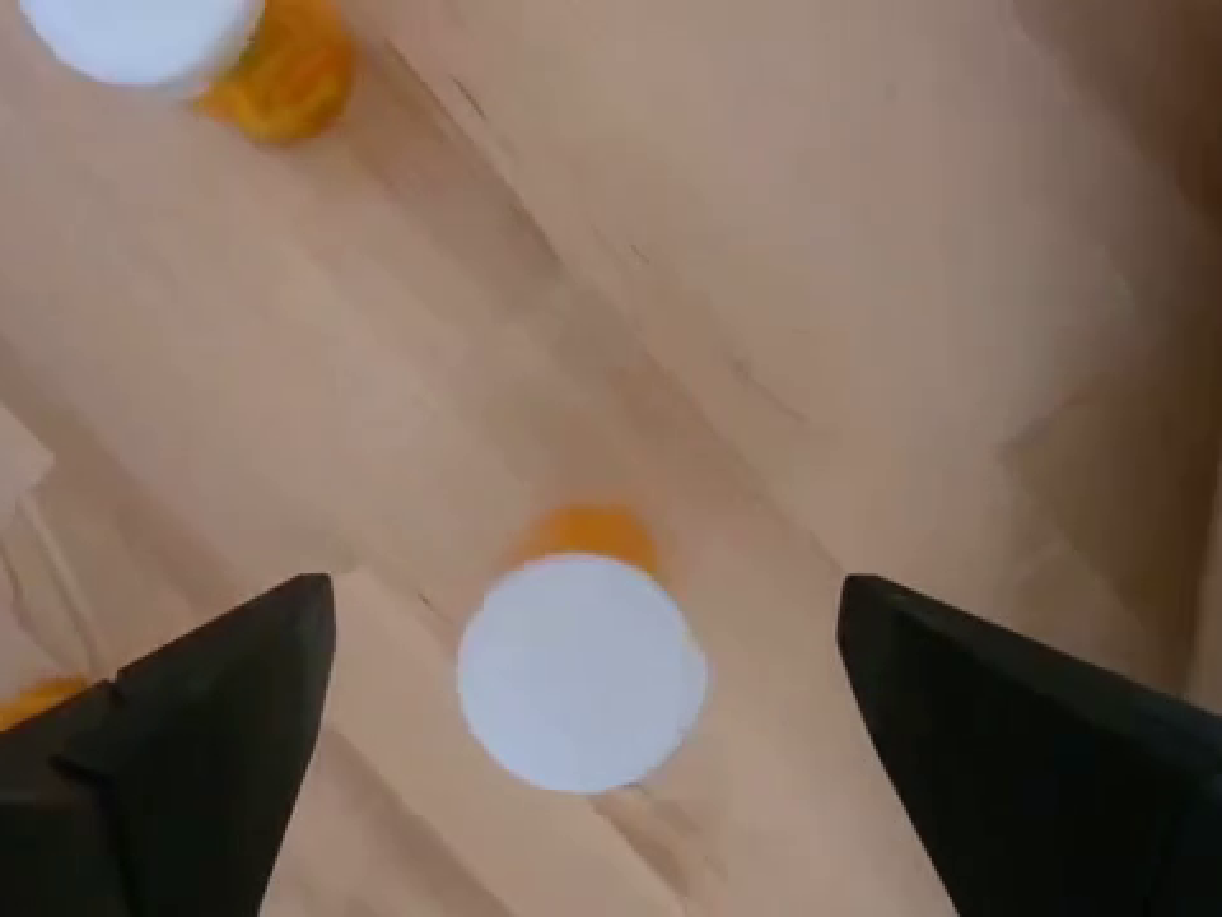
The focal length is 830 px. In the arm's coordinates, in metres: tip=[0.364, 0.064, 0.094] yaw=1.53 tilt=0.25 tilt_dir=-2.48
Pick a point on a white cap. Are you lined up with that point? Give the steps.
White cap: at (584, 676)
Spot straight below the gripper: (623, 469)
Gap right in the image ≈ -0.004 m
Gap up in the image ≈ -0.026 m
Image right, in the arm's axes = (cos(yaw), sin(yaw)) = (cos(1.53), sin(1.53)) = (0.041, 0.999)
Image up, in the arm's axes = (-sin(yaw), cos(yaw)) = (-0.999, 0.041)
Move = gap right × image right + gap up × image up = -0.004 × (0.041, 0.999) + (-0.026) × (-0.999, 0.041) = (0.026, -0.005) m
New position = tip + move = (0.364, 0.064) + (0.026, -0.005) = (0.390, 0.059) m
Distance to move = √(0.026² + (-0.005)²) = 0.026 m
Lined up (within 0.02 m)? 0.026 ≥ 0.02, so no
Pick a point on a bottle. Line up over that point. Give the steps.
Bottle: at (227, 39)
Spot straight below the gripper: (623, 469)
Gap right in the image ≈ -0.068 m
Gap up in the image ≈ 0.085 m
Image right, in the arm's axes = (cos(yaw), sin(yaw)) = (cos(1.53), sin(1.53)) = (0.041, 0.999)
Image up, in the arm's axes = (-sin(yaw), cos(yaw)) = (-0.999, 0.041)
Move = gap right × image right + gap up × image up = -0.068 × (0.041, 0.999) + 0.085 × (-0.999, 0.041) = (-0.088, -0.064) m
New position = tip + move = (0.364, 0.064) + (-0.088, -0.064) = (0.276, 0.000) m
Distance to move = √((-0.088)² + (-0.064)²) = 0.109 m
Lined up already (within 0.02 m)? 0.109 ≥ 0.02, so no
